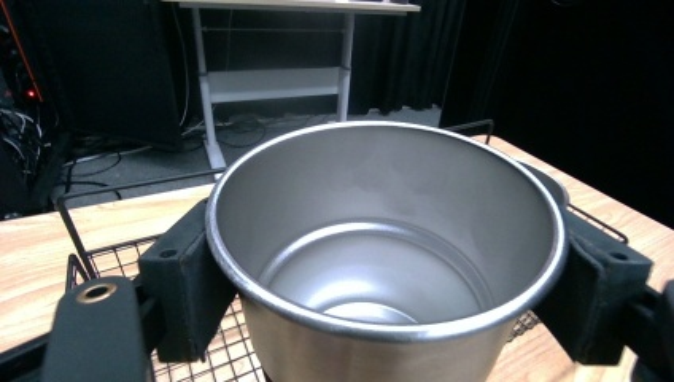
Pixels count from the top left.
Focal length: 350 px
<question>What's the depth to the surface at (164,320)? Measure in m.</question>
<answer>0.066 m</answer>
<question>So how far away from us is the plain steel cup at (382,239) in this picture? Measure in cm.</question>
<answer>12.7 cm</answer>
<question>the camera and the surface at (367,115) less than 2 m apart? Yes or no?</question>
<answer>no</answer>
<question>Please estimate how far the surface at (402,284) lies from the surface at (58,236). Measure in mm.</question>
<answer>356 mm</answer>
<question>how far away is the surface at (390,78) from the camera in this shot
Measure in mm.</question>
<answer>2306 mm</answer>
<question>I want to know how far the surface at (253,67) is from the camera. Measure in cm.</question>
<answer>185.9 cm</answer>
